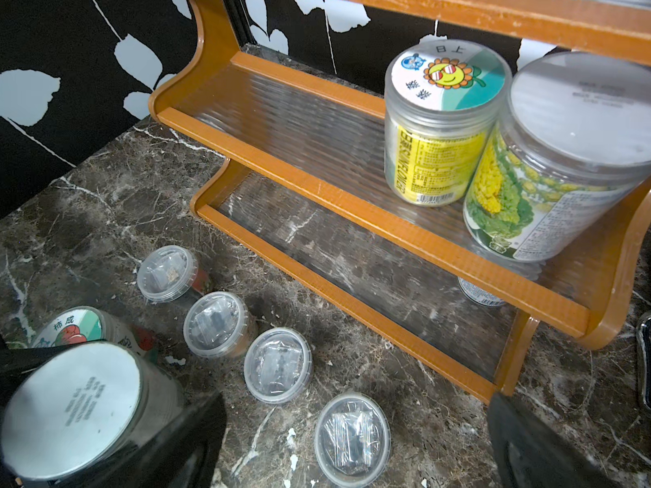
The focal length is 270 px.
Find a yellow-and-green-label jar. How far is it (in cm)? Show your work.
Pixel: (558, 177)
Edge pixels: (509, 84), (612, 207)
Apparent size = sqrt((612 - 509)^2 + (207 - 84)^2) = 160 px
Actual size ≈ 8.5 cm
Distance from the camera = focal length * actual size / apparent size = 270 * 8.5 / 160 = 14.3 cm
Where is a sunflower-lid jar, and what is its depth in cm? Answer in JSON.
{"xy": [442, 127], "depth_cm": 17.3}
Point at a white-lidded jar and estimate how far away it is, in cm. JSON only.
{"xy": [72, 405], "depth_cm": 19.8}
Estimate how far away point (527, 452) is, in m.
0.073
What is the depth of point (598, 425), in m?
0.287
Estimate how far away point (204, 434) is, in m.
0.083
